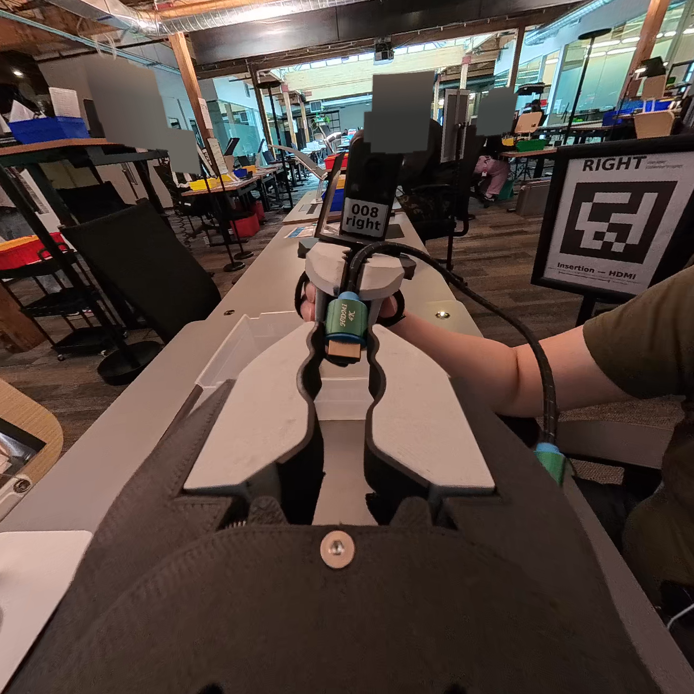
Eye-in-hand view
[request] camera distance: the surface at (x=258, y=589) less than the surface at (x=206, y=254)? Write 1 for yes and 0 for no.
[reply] 1
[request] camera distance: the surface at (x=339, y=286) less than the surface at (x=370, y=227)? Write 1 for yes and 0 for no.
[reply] 1
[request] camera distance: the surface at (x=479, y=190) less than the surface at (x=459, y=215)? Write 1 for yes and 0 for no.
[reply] 0
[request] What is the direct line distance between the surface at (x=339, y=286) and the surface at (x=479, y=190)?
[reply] 5.11 metres.
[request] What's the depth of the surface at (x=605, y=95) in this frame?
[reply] 4.79 metres.
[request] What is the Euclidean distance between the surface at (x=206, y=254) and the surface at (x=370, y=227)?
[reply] 4.22 metres.
